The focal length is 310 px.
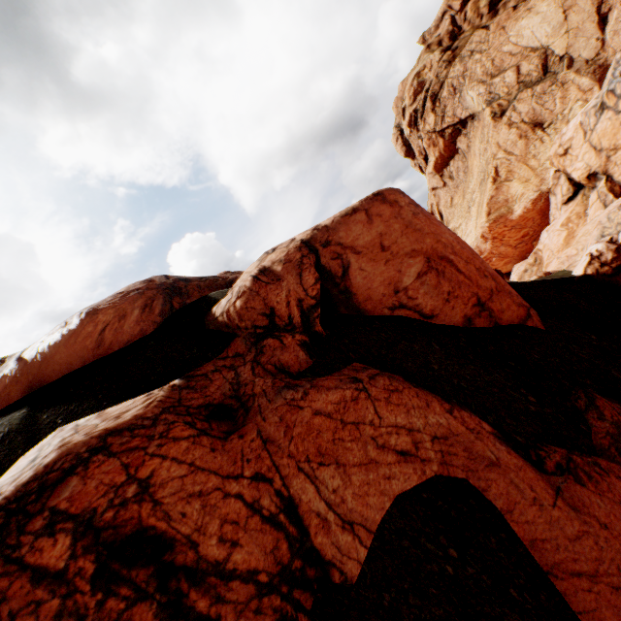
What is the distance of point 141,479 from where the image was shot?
11.2ft

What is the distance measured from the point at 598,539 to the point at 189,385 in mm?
5880

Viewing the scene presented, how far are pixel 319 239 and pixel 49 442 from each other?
597 cm

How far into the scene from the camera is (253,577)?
3.26 meters

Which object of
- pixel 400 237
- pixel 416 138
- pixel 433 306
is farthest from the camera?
pixel 416 138

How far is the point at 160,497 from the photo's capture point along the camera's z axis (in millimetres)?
3402

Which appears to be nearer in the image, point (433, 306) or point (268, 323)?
point (268, 323)

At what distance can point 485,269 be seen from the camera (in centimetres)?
754

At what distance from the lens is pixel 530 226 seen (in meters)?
26.2

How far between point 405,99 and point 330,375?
4065cm

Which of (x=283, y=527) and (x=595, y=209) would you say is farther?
(x=595, y=209)

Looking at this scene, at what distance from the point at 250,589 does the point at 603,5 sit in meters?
37.2

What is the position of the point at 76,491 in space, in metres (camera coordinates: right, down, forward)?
(-2.43, 1.88, 3.22)

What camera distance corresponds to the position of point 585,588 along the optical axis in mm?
3598

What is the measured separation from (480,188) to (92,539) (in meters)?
34.2

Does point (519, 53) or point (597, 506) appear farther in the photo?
point (519, 53)

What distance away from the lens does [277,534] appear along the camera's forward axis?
3697 mm

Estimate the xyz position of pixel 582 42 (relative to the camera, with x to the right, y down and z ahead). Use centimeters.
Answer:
(1976, -1948, 2255)

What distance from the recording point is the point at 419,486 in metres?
4.29

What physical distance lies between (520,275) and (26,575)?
88.9ft

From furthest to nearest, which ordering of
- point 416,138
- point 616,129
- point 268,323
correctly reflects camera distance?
1. point 416,138
2. point 616,129
3. point 268,323

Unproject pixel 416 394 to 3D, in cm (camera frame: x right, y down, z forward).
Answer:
(174, 137, 507)

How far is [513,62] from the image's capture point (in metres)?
25.8
